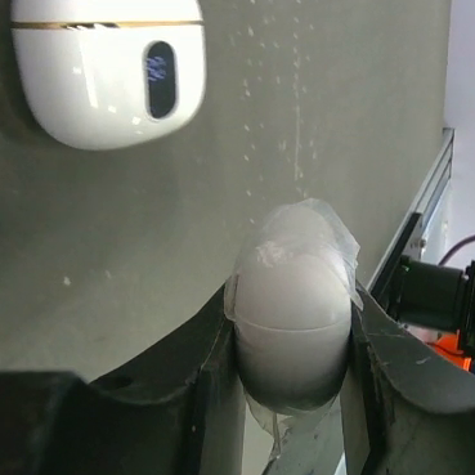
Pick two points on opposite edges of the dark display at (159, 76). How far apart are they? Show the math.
Actual size ≈ 1.8 cm
Opposite edges: (157, 41), (163, 117)
Size in the image = sqrt((163 - 157)^2 + (117 - 41)^2) = 76 px
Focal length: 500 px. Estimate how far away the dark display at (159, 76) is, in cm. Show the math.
Depth = focal length * actual size / size in the image = 500 * 1.8 / 76 = 11.8 cm
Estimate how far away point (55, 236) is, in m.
0.134
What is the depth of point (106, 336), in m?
0.157
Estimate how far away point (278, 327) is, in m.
0.094
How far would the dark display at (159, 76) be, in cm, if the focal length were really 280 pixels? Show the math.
Depth = focal length * actual size / size in the image = 280 * 1.8 / 76 = 6.6 cm
